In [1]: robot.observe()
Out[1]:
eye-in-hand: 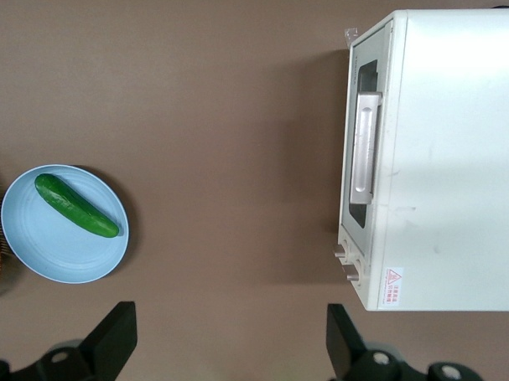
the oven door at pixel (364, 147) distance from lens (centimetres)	38.0
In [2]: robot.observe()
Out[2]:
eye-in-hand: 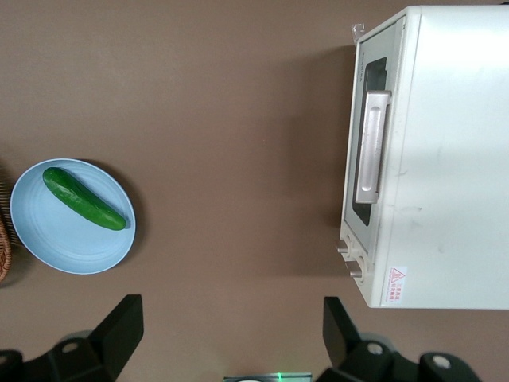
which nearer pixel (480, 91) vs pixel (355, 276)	pixel (480, 91)
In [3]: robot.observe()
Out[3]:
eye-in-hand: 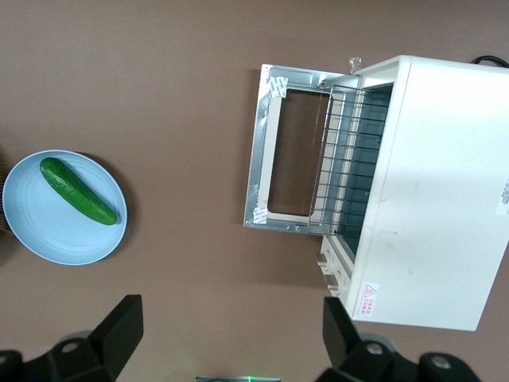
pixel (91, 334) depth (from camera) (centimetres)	10.4
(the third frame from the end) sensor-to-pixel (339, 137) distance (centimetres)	56.4
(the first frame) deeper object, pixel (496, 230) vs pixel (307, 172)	pixel (307, 172)
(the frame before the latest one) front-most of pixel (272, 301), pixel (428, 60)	pixel (428, 60)
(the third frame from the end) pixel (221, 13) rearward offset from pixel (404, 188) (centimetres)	14.5
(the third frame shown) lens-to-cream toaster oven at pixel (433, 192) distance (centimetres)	38.4
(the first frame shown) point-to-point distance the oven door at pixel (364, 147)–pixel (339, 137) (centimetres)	18.9
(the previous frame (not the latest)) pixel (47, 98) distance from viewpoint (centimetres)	51.8
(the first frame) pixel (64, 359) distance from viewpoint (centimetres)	9.3
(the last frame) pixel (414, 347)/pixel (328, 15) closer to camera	pixel (328, 15)
